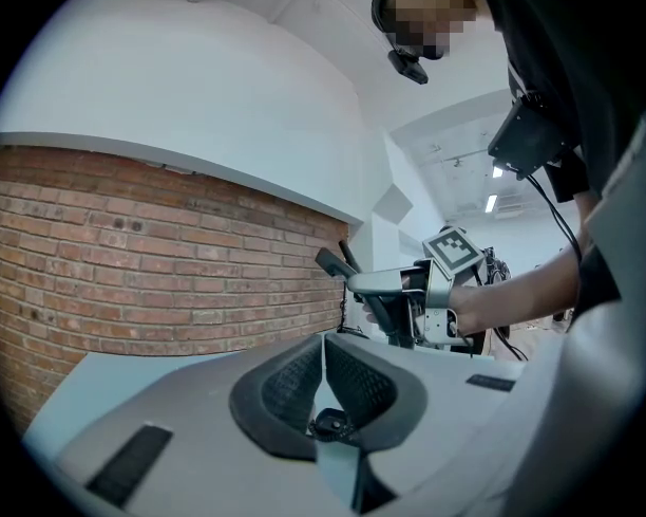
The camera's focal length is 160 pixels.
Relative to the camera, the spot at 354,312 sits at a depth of 96.8cm.
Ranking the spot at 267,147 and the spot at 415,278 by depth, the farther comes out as the spot at 267,147.
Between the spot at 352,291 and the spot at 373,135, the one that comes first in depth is the spot at 352,291.
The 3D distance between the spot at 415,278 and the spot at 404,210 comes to 113.5cm.
